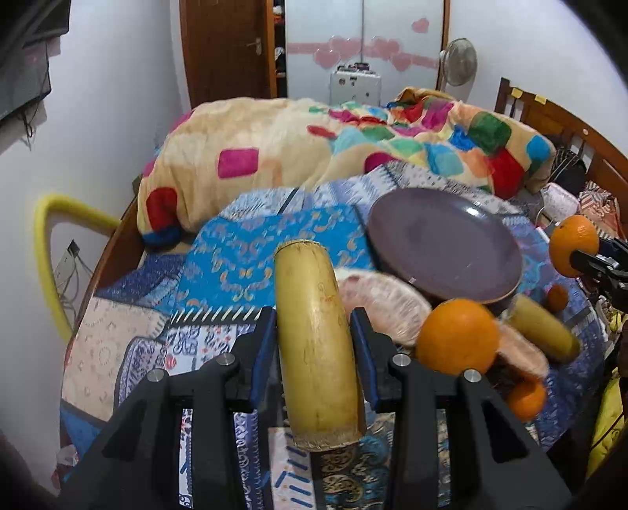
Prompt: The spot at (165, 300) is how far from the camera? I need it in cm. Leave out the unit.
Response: 35.3

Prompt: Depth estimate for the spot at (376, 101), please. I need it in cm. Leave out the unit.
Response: 140.6

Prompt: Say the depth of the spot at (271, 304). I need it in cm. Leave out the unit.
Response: 20.6

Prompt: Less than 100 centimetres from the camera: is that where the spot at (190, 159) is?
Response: Yes.

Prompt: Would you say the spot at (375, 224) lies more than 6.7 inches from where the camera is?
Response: Yes.

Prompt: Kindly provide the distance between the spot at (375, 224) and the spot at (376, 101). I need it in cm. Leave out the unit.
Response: 158.9

